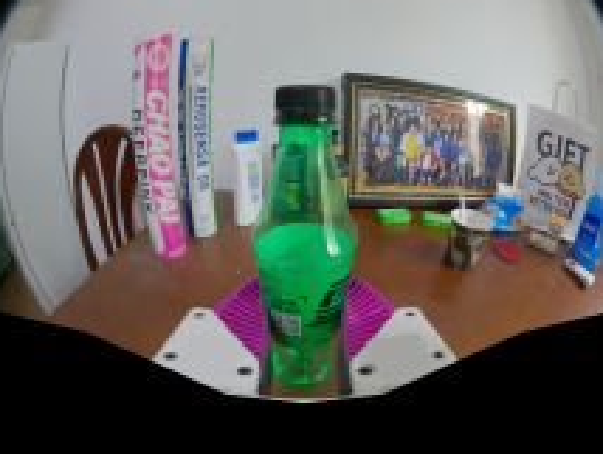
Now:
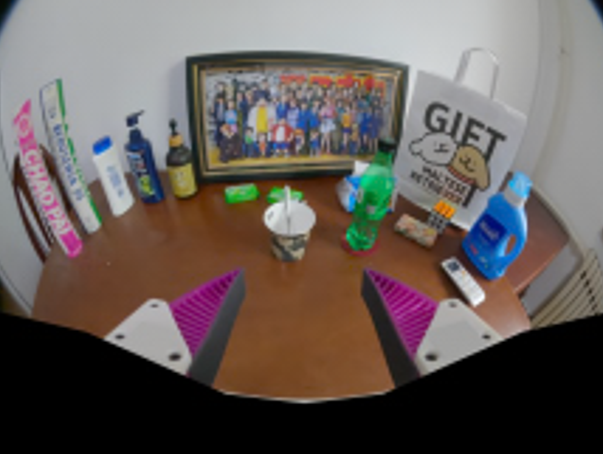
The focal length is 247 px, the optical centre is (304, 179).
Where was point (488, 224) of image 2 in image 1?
[589, 221]
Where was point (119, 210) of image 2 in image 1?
[248, 218]
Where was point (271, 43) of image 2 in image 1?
[415, 77]
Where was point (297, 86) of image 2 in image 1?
[440, 117]
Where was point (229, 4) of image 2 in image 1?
[377, 35]
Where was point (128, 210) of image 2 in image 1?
[257, 221]
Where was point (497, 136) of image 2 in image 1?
[585, 150]
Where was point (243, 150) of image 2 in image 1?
[392, 176]
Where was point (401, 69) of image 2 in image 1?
[510, 108]
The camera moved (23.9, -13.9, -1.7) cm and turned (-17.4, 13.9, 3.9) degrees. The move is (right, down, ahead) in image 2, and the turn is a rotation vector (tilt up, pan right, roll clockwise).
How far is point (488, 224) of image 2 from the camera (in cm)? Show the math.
Match in image 1: (589, 221)
Lens distortion: too large to triangulate
Depth ≈ 42.9 cm
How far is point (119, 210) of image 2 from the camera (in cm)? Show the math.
Match in image 1: (248, 218)
Lens distortion: too large to triangulate
Depth ≈ 51.1 cm
